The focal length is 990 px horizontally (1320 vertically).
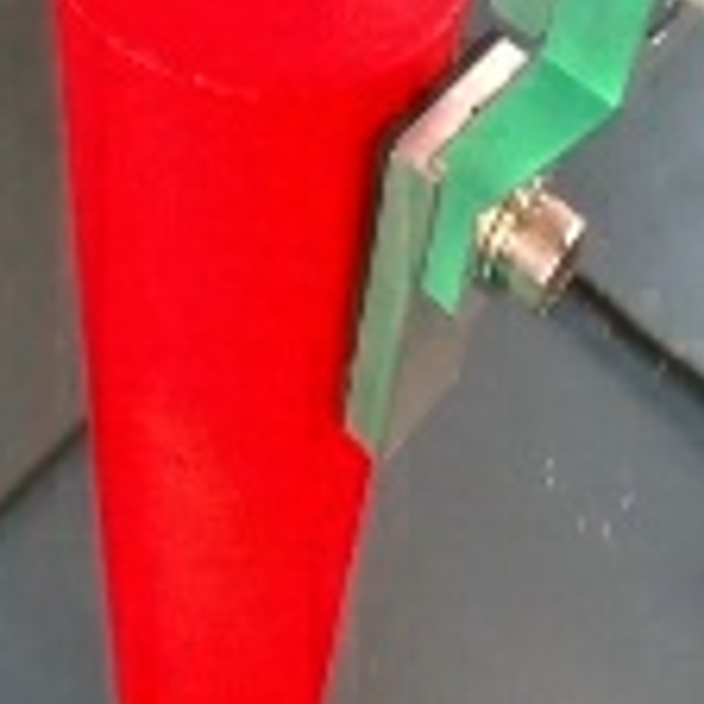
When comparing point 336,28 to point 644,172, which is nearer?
point 336,28

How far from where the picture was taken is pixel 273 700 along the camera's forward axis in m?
0.191

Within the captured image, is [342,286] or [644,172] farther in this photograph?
[644,172]

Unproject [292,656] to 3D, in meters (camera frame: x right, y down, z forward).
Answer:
(-0.011, 0.043, 0.185)

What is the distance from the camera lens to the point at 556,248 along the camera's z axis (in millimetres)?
113

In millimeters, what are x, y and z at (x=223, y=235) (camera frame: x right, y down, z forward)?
(-16, -11, 121)

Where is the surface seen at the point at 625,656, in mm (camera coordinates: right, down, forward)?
(78, 66, 296)

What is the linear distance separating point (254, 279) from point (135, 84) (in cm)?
2.5

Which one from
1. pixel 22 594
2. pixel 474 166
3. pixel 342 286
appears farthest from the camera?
pixel 22 594

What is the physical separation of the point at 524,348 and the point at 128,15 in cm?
24.9

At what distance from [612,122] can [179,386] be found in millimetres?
247

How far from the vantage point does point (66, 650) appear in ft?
0.872

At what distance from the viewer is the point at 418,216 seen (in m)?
0.116

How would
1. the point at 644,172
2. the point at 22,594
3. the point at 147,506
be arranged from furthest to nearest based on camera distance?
1. the point at 644,172
2. the point at 22,594
3. the point at 147,506

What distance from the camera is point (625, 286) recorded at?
0.348 m

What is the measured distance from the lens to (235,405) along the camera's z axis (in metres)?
0.140

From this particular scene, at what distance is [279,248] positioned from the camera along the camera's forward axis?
0.123 m

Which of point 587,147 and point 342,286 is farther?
point 587,147

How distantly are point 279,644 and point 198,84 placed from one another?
0.094 meters

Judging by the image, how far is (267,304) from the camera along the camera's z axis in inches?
5.07

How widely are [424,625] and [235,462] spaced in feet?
0.507

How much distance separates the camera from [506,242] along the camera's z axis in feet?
0.371

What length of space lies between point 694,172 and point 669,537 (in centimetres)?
9.0
